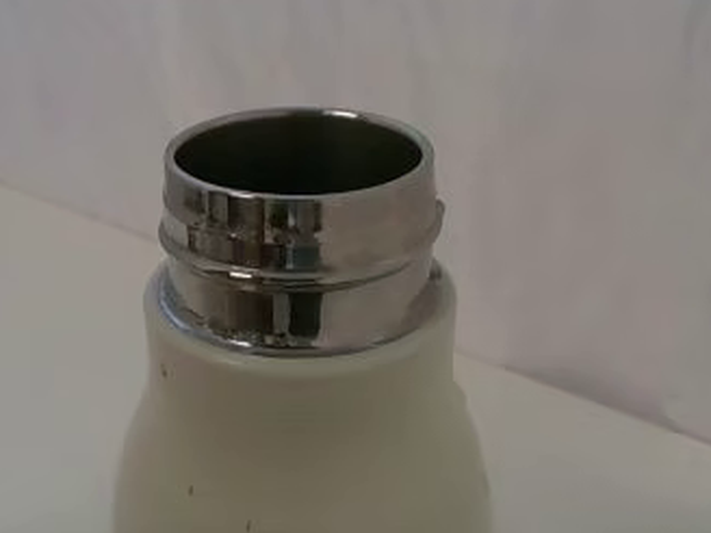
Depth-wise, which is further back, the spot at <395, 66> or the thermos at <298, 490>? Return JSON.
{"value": "spot at <395, 66>"}
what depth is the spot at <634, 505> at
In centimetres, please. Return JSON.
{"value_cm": 39.3}
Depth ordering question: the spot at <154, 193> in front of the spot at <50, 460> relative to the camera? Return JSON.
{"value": false}
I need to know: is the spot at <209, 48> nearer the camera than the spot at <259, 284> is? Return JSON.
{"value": false}
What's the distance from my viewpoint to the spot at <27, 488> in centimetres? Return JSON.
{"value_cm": 38.8}
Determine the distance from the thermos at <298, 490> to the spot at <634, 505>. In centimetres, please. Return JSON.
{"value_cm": 30.7}
